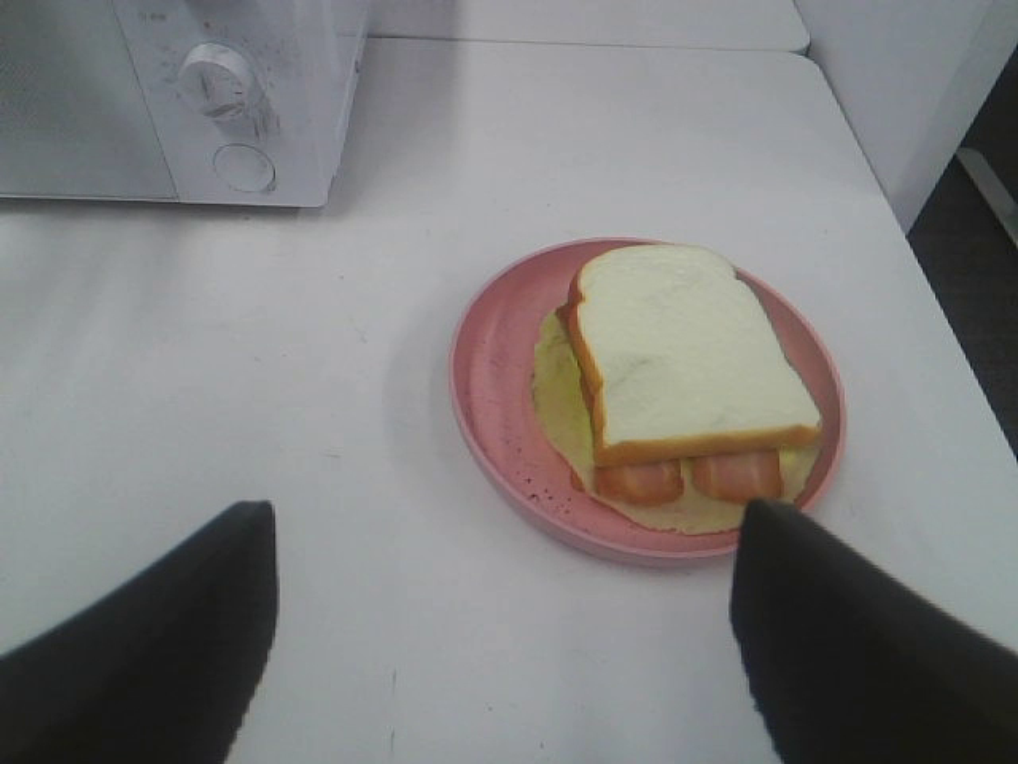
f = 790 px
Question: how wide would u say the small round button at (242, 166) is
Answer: 3.6 centimeters

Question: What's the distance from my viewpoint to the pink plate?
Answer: 45.5 centimeters

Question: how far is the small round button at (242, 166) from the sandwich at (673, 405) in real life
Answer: 29.8 centimeters

